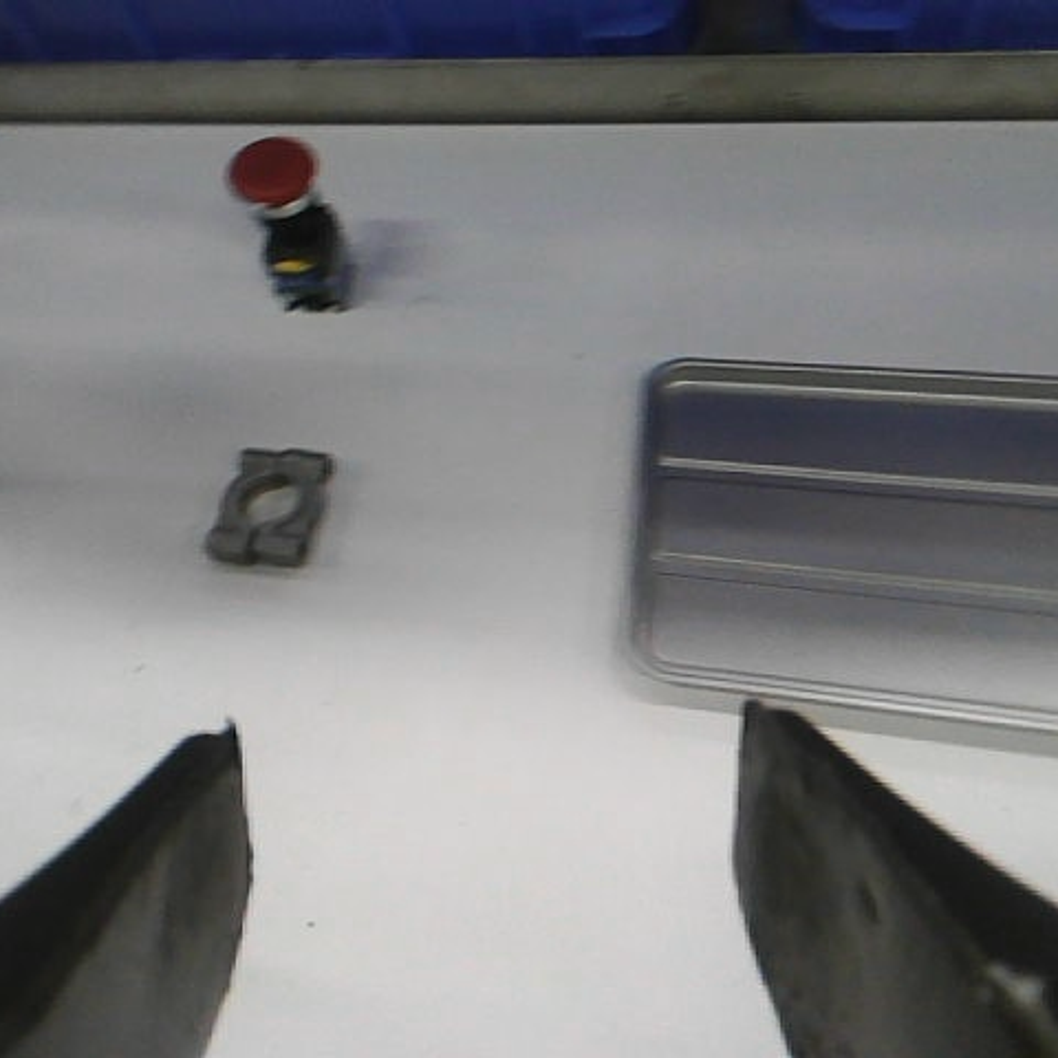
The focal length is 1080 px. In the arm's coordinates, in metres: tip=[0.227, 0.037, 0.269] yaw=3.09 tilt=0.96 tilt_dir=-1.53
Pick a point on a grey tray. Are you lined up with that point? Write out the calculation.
Grey tray: pixel (920, 541)
Spot straight below the gripper: below the image
Offset right in the image ≈ 0.128 m
Offset up in the image ≈ 0.176 m
Image right, in the arm's axes = (cos(yaw), sin(yaw)) = (cos(3.09), sin(3.09)) = (-0.999, 0.052)
Image up, in the arm's axes = (-sin(yaw), cos(yaw)) = (-0.052, -0.999)
Move = offset right · image right + offset up · image up = 0.128 · (-0.999, 0.052) + 0.176 · (-0.052, -0.999) = (-0.137, -0.169) m
Target = tip + move = (0.227, 0.037) + (-0.137, -0.169) = (0.090, -0.132) m
Length of the move = √((-0.137)² + (-0.169)²) = 0.218 m
Lined up (within 0.02 m)? 0.218 ≥ 0.02, so no
